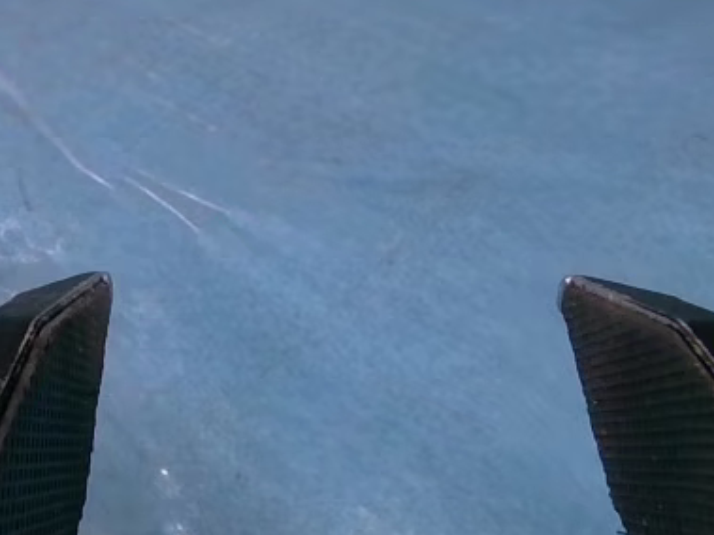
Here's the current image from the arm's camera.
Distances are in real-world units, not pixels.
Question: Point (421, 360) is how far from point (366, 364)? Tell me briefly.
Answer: 14 mm or so.

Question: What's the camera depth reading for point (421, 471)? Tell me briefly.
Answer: 176 mm.

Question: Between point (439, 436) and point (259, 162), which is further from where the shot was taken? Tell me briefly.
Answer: point (259, 162)

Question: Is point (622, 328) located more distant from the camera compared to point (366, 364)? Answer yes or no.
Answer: No.

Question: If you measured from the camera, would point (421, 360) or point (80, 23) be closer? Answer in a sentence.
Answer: Point (421, 360) is closest.

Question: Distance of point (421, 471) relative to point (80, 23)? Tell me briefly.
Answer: Estimated: 243 mm.

